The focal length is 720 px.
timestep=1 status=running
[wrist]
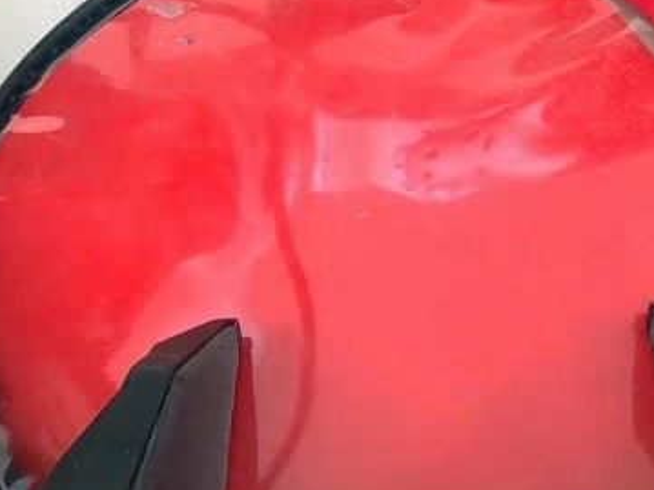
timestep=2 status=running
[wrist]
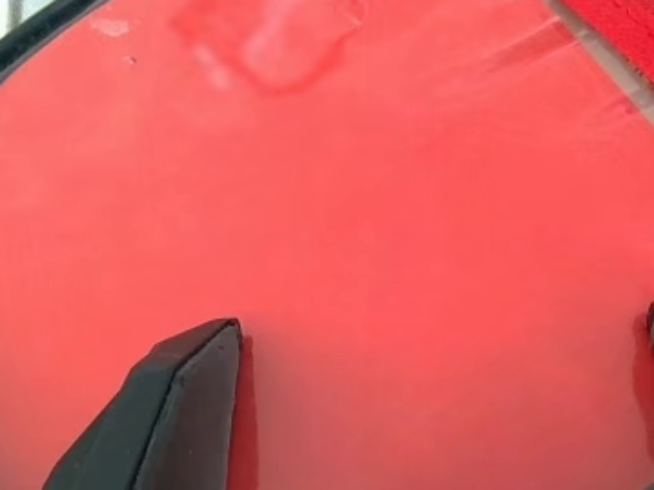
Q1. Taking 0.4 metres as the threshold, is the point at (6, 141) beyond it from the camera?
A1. Nope

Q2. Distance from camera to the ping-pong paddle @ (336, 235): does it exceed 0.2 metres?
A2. Nope

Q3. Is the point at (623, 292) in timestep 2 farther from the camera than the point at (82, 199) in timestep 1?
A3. Nope

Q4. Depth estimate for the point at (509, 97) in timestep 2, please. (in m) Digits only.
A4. 0.148

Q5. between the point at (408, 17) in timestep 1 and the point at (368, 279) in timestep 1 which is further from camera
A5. point at (408, 17) in timestep 1

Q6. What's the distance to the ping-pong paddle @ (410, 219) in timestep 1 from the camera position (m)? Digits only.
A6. 0.136

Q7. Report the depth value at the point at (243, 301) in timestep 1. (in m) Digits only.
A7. 0.135

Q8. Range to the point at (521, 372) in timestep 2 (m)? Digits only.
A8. 0.120

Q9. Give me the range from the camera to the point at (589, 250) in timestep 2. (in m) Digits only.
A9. 0.128

